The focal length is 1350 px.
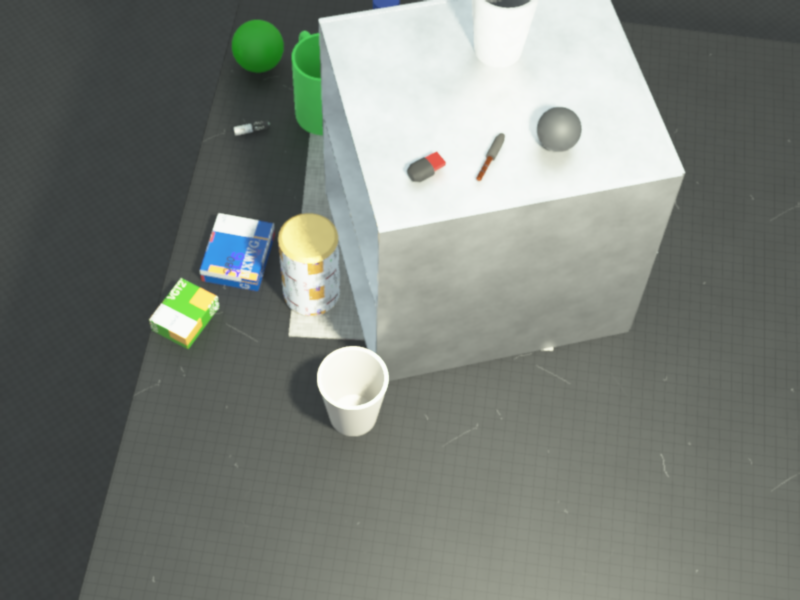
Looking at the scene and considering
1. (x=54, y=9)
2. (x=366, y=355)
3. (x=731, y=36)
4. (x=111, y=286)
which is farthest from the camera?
(x=54, y=9)

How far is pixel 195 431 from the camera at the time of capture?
59.03 inches

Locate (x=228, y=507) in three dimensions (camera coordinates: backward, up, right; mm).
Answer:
(-1454, -223, -185)

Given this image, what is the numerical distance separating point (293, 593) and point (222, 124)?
2.056 ft

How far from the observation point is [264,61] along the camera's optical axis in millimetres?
1725

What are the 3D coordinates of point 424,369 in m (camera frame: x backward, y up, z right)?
(-1.533, -0.079, 0.028)

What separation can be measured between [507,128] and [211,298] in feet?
1.398

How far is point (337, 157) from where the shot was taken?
1.503 meters

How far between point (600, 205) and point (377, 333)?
0.278 meters

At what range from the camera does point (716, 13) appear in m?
2.762

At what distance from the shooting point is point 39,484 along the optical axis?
7.194ft

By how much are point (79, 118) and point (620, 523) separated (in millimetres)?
1527

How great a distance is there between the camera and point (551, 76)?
54.11 inches

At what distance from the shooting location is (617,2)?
2.771 m

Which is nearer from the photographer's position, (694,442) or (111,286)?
(694,442)

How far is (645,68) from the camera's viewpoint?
1788 millimetres

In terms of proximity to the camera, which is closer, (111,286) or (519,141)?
(519,141)
